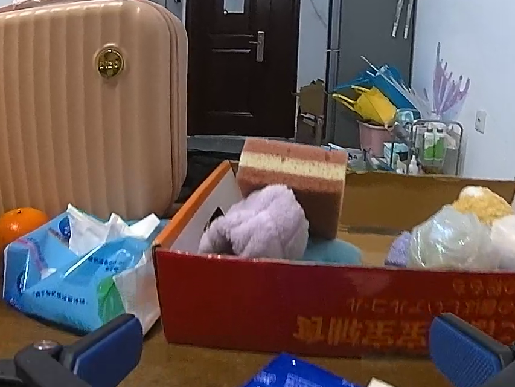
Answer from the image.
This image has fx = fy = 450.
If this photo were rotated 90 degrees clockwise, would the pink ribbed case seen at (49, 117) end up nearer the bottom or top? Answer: top
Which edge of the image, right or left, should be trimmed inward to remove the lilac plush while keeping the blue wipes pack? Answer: right
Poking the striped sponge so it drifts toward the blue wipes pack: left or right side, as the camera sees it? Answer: right
